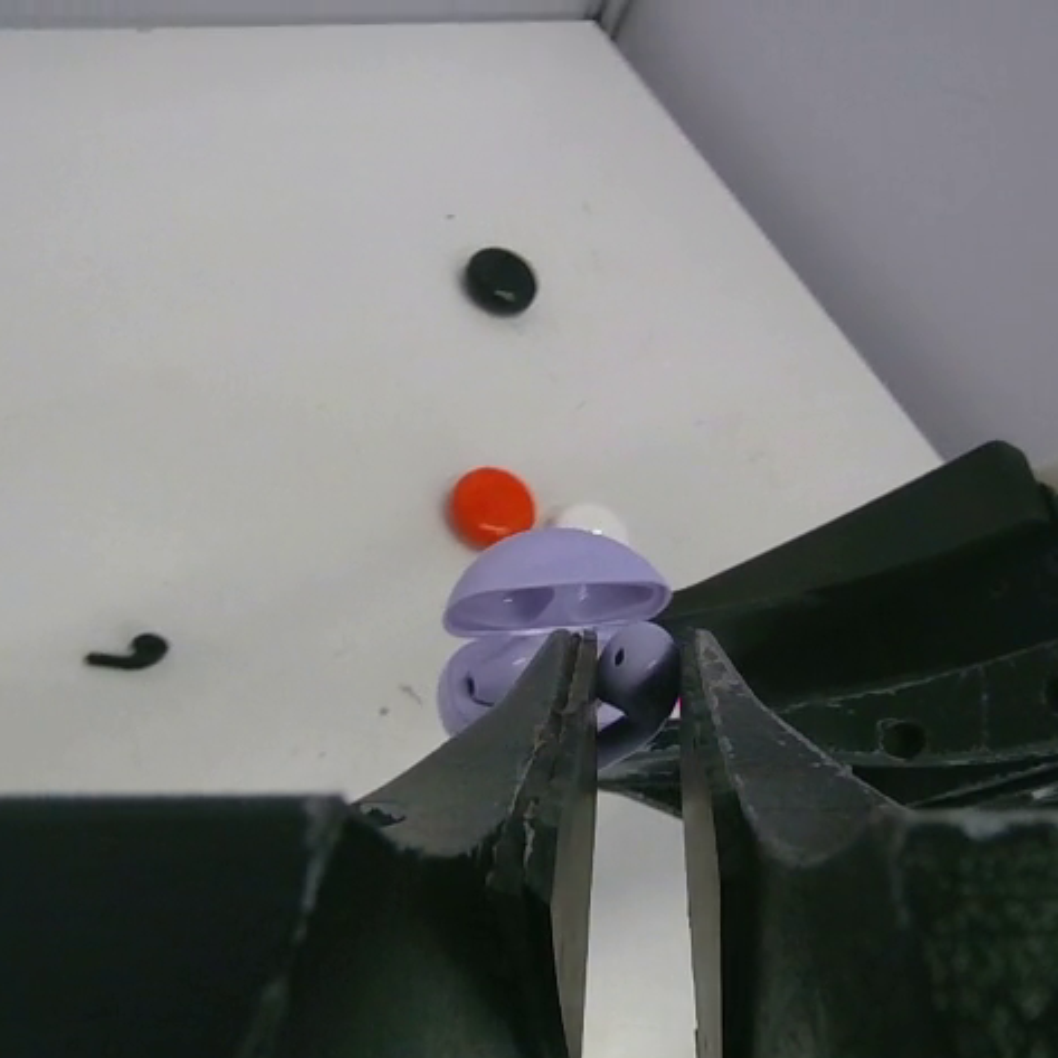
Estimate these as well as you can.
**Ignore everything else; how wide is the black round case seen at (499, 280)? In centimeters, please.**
4.7 centimeters.

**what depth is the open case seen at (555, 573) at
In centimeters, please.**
17.5 centimeters.

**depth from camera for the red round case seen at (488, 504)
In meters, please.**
0.489 meters.

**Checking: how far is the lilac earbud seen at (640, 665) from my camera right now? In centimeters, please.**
14.5 centimeters.

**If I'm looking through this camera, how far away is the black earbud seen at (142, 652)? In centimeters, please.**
38.6 centimeters.

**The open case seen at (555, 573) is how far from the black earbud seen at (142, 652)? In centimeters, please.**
29.7 centimeters.

